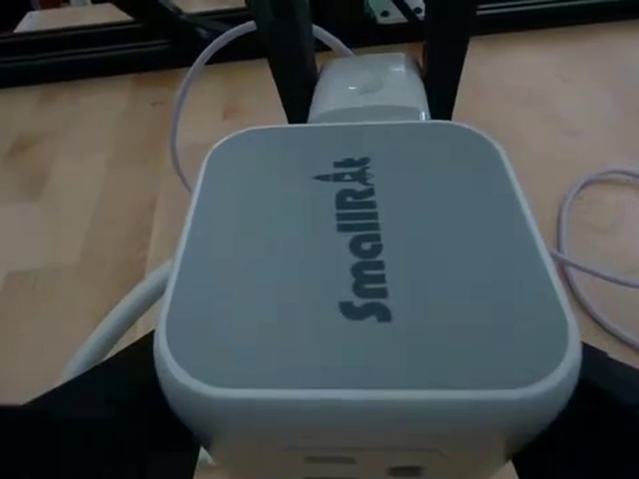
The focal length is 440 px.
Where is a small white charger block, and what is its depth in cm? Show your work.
Position in the image: (369, 338)
Opposite edges: (164, 302), (567, 302)
Span in pixels = 567 - 164 = 403 px
True span ≈ 5.9 cm
Depth = focal length * true span / span in pixels = 440 * 5.9 / 403 = 6.4 cm
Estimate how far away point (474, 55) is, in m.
0.390
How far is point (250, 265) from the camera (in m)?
0.068
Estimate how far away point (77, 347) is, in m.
0.224
